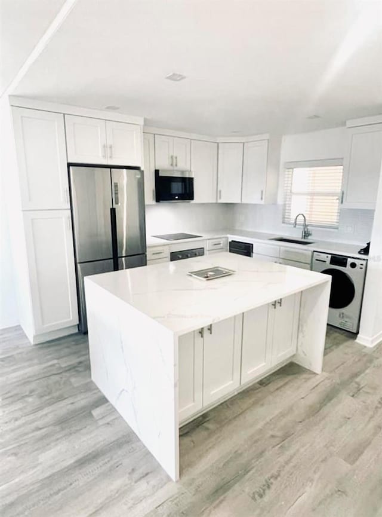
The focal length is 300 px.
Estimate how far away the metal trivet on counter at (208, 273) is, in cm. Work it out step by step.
Opposite edges: (191, 276), (232, 270)
Physical size ≈ 34.1 cm
Size in pixels = √((232 − 191)² + (276 − 270)²) = 41 px
Depth = focal length × physical size / size in pixels = 300 × 34.1 / 41 = 249.5 cm
